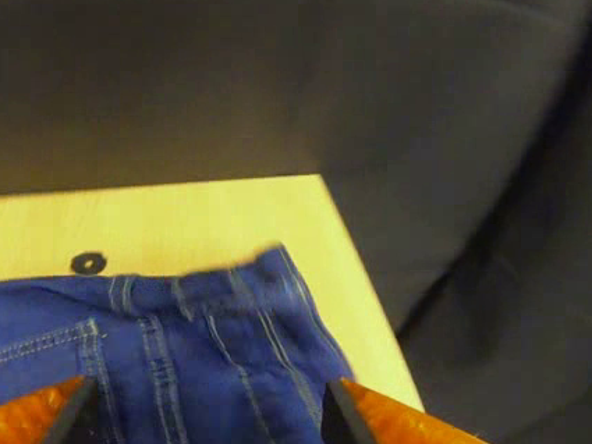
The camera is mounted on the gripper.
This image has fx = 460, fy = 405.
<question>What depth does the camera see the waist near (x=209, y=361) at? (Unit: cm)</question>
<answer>21.1 cm</answer>
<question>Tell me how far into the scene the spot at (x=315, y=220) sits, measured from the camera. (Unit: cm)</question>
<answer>36.5 cm</answer>
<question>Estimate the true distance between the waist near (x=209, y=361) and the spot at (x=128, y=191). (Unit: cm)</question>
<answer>20.3 cm</answer>
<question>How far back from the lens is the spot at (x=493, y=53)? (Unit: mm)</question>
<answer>301 mm</answer>
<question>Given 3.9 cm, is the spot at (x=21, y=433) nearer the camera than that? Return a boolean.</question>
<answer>false</answer>
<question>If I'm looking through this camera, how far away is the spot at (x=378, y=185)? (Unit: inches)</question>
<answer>16.6 in</answer>
